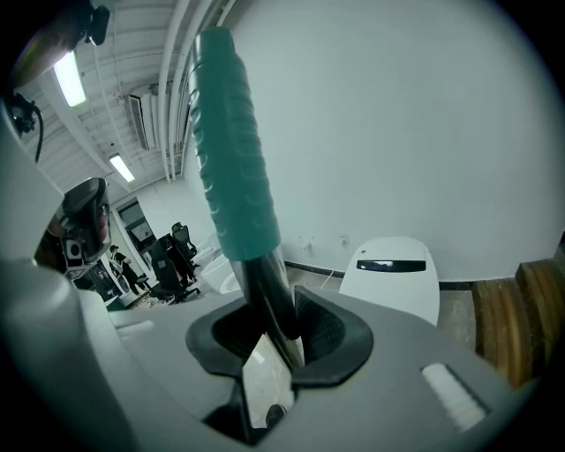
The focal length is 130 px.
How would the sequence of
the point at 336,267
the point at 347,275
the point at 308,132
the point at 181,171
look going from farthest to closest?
1. the point at 181,171
2. the point at 336,267
3. the point at 308,132
4. the point at 347,275

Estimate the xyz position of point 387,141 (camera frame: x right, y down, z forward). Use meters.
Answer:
(0.469, -0.353, 0.455)

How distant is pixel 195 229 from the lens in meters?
3.304

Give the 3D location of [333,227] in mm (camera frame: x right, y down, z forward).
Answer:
(343, 48, 883)

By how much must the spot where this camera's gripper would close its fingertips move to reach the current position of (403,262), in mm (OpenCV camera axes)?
(457, 105, 280)

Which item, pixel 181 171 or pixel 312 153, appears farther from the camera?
pixel 181 171

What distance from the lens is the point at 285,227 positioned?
1.237 meters

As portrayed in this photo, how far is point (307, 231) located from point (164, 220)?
3817mm

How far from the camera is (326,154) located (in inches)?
26.96

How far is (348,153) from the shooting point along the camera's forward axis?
0.604 metres

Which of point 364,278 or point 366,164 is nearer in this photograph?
point 364,278

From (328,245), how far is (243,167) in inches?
40.11

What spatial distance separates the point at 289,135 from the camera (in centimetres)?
76.5

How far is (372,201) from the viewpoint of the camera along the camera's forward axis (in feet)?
2.090

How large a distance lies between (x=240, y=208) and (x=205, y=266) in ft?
8.601

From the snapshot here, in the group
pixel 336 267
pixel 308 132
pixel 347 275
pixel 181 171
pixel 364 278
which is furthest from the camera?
pixel 181 171

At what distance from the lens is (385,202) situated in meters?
0.588

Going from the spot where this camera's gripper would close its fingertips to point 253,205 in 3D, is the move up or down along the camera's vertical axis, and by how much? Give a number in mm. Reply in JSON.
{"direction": "up", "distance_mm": 61}

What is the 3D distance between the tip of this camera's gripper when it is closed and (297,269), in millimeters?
1329

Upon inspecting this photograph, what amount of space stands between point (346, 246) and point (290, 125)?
884 millimetres

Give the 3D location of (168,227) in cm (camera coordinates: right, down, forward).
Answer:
(-306.4, 18.7, 290.5)

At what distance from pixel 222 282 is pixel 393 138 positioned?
1817 millimetres

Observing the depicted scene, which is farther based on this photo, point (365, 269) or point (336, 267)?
point (336, 267)

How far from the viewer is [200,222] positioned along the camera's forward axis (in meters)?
3.406

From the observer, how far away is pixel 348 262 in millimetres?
926

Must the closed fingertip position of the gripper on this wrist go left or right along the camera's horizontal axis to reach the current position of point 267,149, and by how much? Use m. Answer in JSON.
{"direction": "left", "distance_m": 0.116}
